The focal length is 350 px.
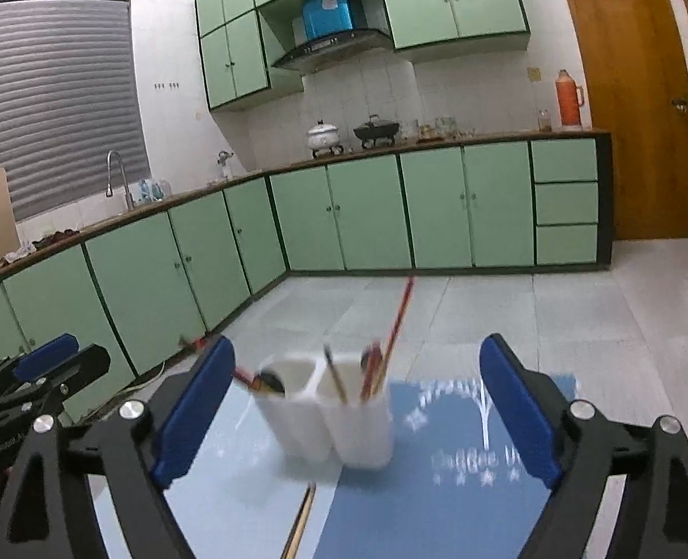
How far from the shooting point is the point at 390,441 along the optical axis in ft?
1.191

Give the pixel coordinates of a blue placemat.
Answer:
[447,517]

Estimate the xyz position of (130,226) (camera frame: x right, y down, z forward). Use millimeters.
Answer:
(-996, -222, 1380)

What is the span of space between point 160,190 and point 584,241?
2620mm

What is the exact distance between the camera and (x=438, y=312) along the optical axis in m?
1.661

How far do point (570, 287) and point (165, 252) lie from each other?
207.1 centimetres

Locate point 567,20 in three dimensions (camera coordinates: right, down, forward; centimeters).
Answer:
(144.3, -164.0, 141.1)

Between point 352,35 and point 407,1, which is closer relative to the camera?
point 407,1

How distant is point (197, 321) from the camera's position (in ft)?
5.731

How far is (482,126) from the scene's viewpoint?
2.009m

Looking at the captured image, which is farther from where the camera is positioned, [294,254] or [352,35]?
[294,254]

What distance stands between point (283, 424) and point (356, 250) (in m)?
1.900

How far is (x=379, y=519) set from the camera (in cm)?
30.0

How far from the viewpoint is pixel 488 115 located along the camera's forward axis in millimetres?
1961

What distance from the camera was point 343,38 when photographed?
1720 millimetres

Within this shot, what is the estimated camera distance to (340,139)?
2.455 metres

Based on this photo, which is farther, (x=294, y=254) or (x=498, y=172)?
(x=294, y=254)

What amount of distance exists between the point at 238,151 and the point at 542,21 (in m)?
2.562
